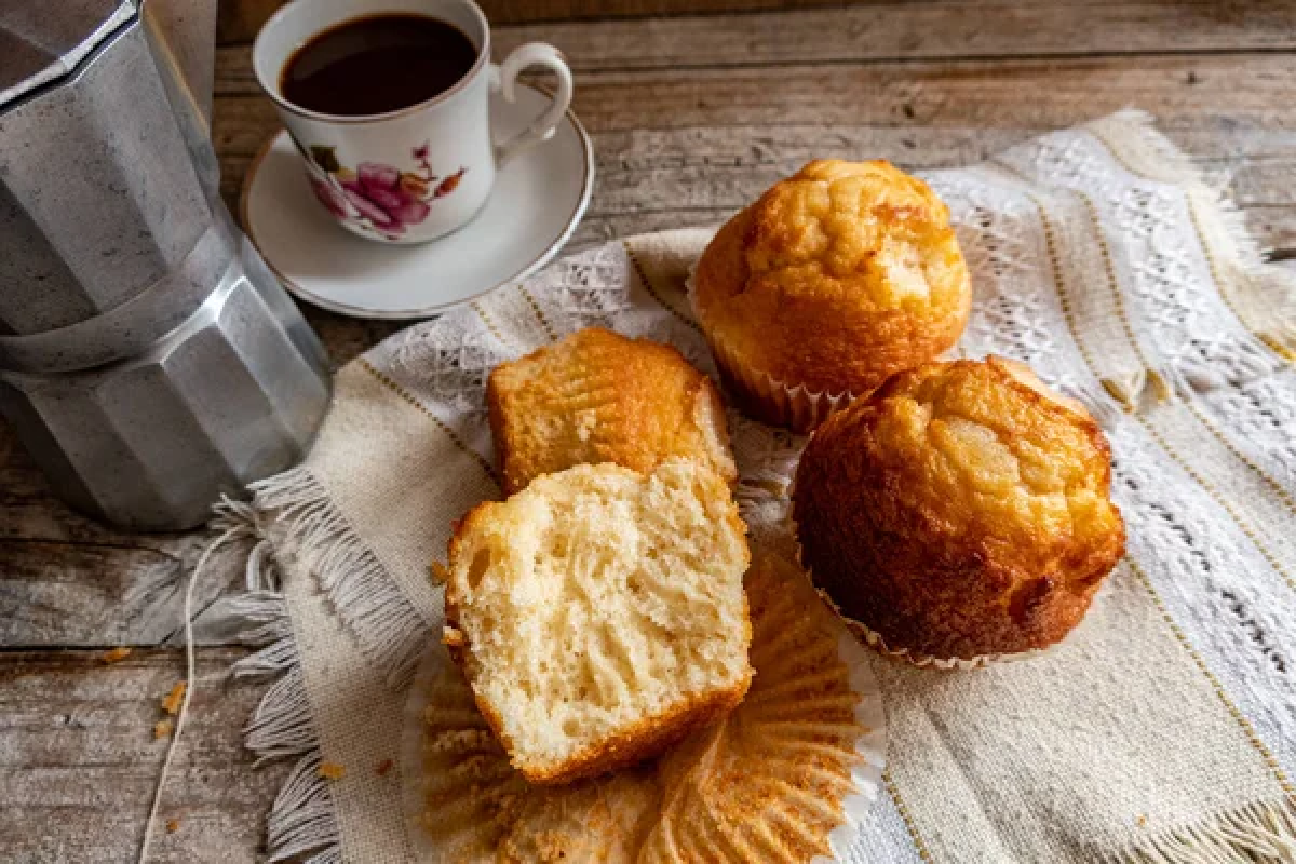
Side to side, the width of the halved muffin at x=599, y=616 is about 0.081 meters.
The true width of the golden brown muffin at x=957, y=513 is 0.082 meters.
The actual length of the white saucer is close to 0.105 meters.
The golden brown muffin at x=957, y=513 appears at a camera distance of 0.429 meters.
